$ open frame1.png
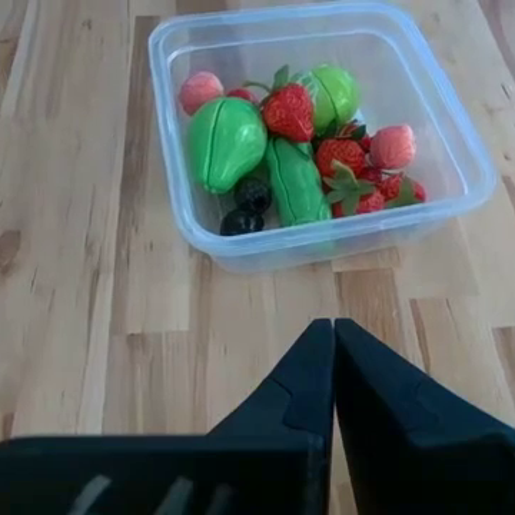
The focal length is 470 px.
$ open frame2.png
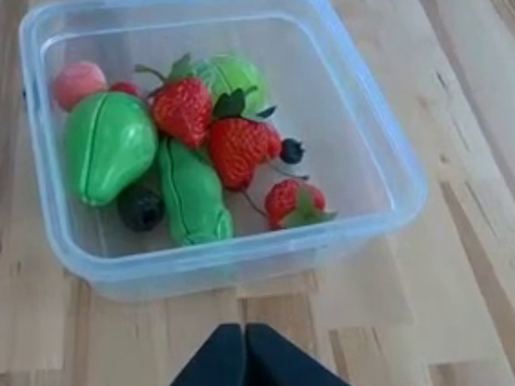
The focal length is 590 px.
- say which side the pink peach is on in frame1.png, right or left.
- Right.
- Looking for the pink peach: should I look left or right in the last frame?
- Left.
